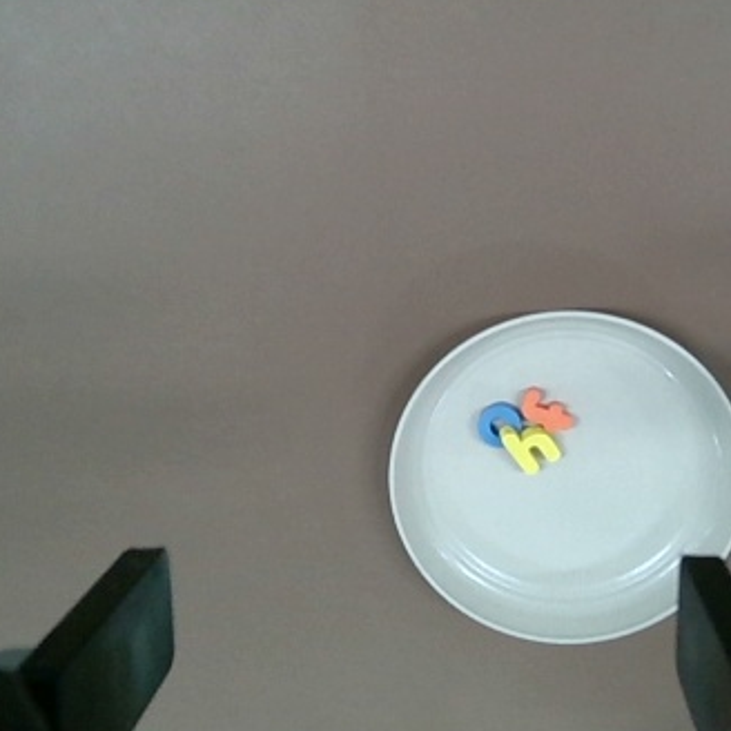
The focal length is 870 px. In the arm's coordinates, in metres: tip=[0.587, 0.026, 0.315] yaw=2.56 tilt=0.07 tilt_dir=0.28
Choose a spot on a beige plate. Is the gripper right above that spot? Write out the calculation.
Beige plate: at (593, 558)
Spot straight below the gripper: (491, 269)
Gap right in the image ≈ 0.059 m
Gap up in the image ≈ -0.175 m
Image right, in the arm's axes = (cos(yaw), sin(yaw)) = (cos(2.56), sin(2.56)) = (-0.836, 0.549)
Image up, in the arm's axes = (-sin(yaw), cos(yaw)) = (-0.549, -0.836)
Move = gap right × image right + gap up × image up = 0.059 × (-0.836, 0.549) + (-0.175) × (-0.549, -0.836) = (0.047, 0.179) m
Target = tip + move = (0.587, 0.026) + (0.047, 0.179) = (0.634, 0.205) m
Length of the move = √(0.047² + 0.179²) = 0.185 m
Lined up (within 0.02 m)? 0.185 ≥ 0.02, so no
